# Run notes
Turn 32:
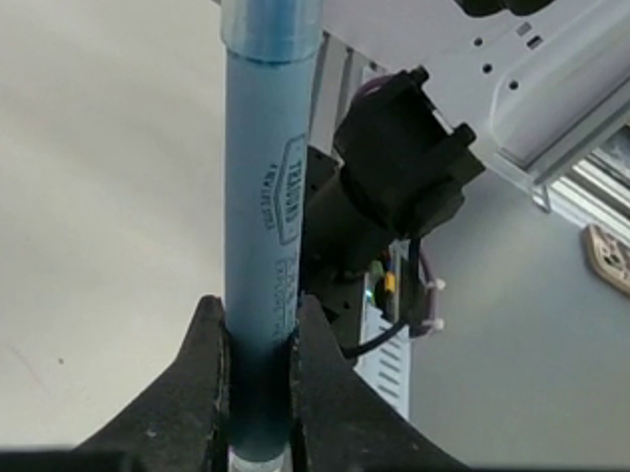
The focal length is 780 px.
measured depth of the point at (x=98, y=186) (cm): 49.0
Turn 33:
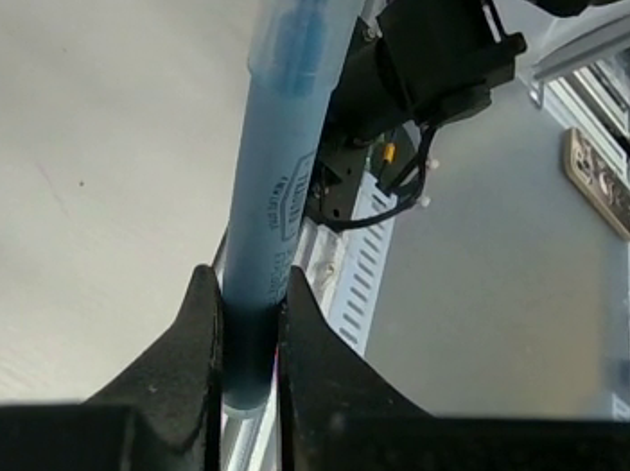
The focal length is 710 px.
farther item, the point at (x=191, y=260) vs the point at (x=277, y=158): point at (x=191, y=260)
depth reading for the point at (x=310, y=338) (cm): 10.4
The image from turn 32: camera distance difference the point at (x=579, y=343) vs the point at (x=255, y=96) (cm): 62.5
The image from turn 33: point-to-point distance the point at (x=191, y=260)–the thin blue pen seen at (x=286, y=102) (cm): 32.1
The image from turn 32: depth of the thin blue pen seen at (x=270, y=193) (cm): 10.5
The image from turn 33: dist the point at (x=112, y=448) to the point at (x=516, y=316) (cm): 64.3
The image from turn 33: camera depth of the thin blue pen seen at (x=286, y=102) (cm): 9.6
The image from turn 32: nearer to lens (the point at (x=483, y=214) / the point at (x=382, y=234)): point at (x=382, y=234)
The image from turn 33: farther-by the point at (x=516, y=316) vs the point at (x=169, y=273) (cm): 25.2
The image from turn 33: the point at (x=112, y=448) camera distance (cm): 3.5
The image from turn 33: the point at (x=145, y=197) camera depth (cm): 39.6
